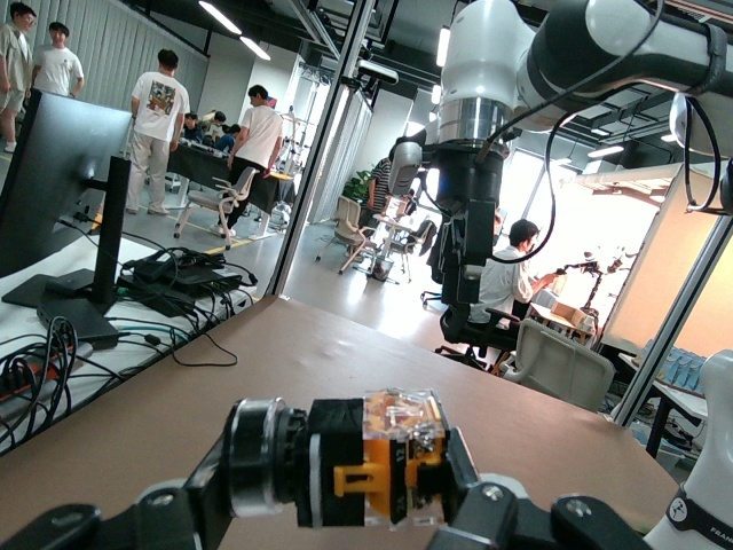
deeper of the surface at (551, 423) and the orange switch @ (367, 462): The surface at (551, 423)
the surface at (624, 437) range from camera: 53.3 inches
foreground pick, the surface at (230, 512) vs the surface at (70, 330): The surface at (230, 512)
more distant: the surface at (332, 387) or the surface at (292, 437): The surface at (332, 387)
